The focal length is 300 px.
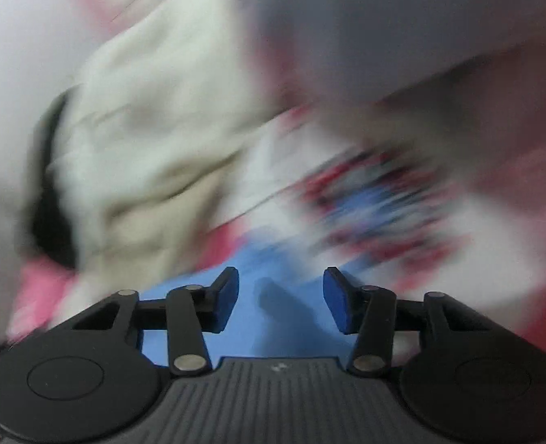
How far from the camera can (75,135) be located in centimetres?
29.6

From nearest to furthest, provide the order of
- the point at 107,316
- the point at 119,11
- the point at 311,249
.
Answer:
the point at 107,316 < the point at 311,249 < the point at 119,11

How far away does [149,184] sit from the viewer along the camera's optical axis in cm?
29.6

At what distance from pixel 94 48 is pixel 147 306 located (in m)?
1.215

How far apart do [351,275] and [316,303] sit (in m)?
0.031

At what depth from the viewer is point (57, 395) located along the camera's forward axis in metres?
0.042

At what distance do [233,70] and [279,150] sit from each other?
0.091 m

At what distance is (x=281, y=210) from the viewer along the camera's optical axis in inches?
10.72

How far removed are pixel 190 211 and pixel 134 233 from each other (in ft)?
0.205

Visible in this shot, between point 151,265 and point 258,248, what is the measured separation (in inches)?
4.26

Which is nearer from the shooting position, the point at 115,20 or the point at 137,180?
the point at 137,180

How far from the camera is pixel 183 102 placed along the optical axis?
28.3 cm

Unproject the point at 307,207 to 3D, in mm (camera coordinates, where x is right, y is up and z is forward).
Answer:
(29, 12, 255)

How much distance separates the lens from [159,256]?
0.277 m

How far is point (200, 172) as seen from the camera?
294 millimetres

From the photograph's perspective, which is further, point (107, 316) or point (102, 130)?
point (102, 130)

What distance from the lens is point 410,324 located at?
0.270 feet

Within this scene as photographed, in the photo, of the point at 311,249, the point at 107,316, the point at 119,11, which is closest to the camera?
the point at 107,316

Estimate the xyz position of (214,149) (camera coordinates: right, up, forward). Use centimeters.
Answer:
(-5.6, 6.9, 28.3)

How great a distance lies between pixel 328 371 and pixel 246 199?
0.247 metres

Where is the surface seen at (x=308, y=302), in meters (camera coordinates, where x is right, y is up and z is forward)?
(0.025, -0.057, 0.210)

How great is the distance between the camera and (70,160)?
0.973 ft

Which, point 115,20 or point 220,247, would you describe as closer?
point 220,247
